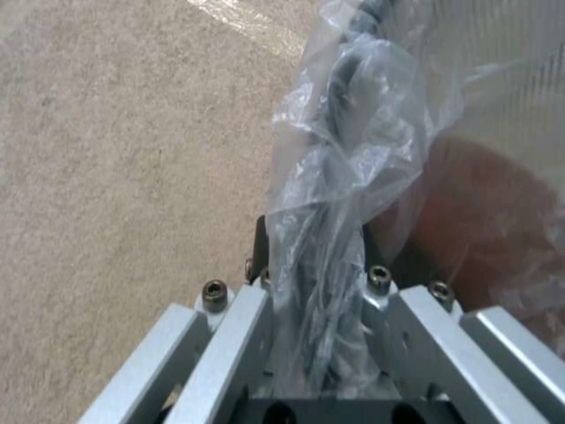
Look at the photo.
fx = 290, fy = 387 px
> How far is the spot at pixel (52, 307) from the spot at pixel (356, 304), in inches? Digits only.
14.1
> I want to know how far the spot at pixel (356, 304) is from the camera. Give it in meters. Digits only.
0.099
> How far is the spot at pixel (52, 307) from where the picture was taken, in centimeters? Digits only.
31.3
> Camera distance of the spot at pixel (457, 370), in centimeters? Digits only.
6.4
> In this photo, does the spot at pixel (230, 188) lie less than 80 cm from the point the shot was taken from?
Yes.
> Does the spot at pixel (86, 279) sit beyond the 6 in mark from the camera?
Yes.
